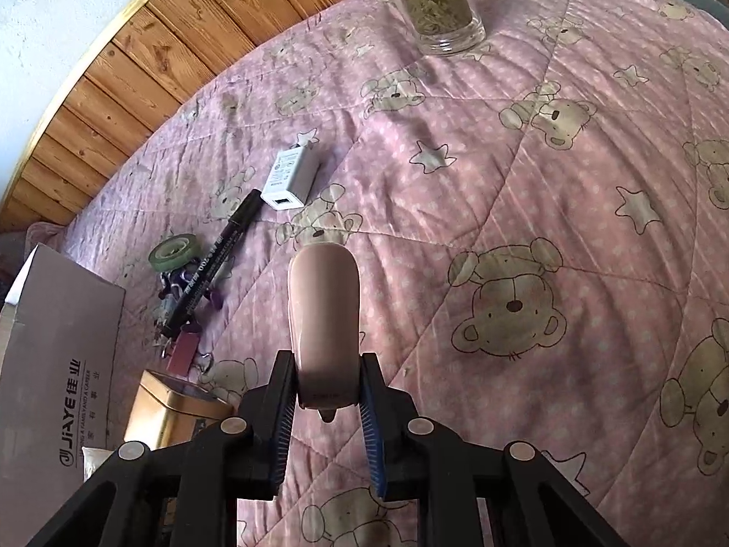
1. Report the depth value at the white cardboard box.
Roughly 223 mm from the viewpoint.
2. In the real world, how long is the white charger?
Probably 50 mm.
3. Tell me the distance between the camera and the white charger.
Depth: 224 mm.
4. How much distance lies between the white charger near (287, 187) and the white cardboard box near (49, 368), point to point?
~268 mm
